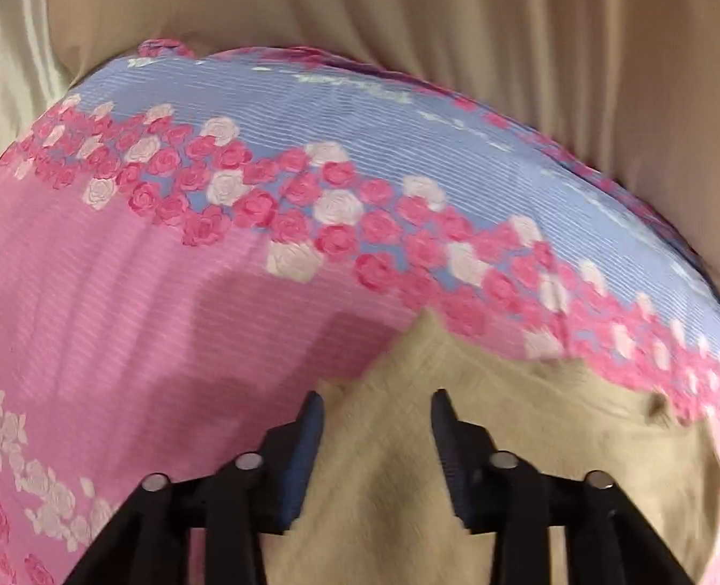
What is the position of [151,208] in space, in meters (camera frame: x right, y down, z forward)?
(-0.158, -0.065, 0.208)

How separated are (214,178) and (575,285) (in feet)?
1.076

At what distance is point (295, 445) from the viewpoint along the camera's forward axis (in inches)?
3.28

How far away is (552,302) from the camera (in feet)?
0.810

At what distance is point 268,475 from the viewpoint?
7.1 cm

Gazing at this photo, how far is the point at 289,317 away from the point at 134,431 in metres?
0.119

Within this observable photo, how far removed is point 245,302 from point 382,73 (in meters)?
0.366

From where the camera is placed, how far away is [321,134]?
0.900 feet

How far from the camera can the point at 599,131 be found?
306 millimetres

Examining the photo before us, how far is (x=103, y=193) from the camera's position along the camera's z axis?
20.5 cm

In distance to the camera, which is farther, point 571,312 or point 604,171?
point 604,171

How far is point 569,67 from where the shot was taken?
250 mm

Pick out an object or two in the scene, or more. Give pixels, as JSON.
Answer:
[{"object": "beige garment", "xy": [538, 419]}]

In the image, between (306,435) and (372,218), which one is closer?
(306,435)

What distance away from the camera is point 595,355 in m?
0.234

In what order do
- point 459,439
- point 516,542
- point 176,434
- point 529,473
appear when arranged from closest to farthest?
point 516,542 < point 529,473 < point 459,439 < point 176,434

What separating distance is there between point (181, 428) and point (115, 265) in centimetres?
12.2

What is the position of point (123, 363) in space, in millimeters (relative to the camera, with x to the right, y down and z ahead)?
(-143, 40, 158)
